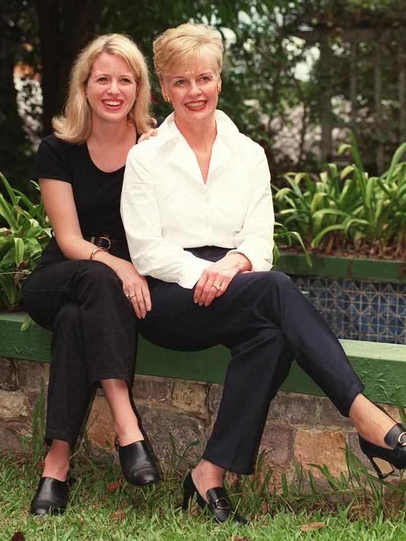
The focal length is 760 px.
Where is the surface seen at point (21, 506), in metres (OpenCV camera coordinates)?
(-0.62, 0.80, 2.60)

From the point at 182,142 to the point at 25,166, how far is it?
174 inches

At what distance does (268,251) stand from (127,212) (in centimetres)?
52

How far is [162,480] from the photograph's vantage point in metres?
2.83

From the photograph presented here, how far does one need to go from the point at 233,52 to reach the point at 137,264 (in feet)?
19.1

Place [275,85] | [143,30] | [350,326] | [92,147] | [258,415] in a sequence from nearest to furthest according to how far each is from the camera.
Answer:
[258,415] → [92,147] → [350,326] → [143,30] → [275,85]

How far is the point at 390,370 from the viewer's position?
98.3 inches

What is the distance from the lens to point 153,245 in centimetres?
261

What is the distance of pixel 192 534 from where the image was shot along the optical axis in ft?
7.54

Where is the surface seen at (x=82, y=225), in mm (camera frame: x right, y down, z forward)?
(-460, -170, 2904)

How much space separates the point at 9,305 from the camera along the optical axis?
323 centimetres

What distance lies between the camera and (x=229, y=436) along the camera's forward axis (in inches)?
95.5

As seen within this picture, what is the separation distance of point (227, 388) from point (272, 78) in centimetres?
617

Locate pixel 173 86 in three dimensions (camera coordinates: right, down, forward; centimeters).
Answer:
(-10, -65, 268)

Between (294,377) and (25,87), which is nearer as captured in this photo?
(294,377)

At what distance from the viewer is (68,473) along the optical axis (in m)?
2.84

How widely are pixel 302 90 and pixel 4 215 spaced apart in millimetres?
5734

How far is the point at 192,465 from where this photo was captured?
282cm

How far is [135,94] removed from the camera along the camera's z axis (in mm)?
2896

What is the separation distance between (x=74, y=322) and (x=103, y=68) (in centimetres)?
94

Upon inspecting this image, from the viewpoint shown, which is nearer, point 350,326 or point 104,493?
point 104,493

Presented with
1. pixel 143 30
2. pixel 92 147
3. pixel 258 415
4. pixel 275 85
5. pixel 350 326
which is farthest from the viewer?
pixel 275 85

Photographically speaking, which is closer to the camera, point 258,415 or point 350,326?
point 258,415
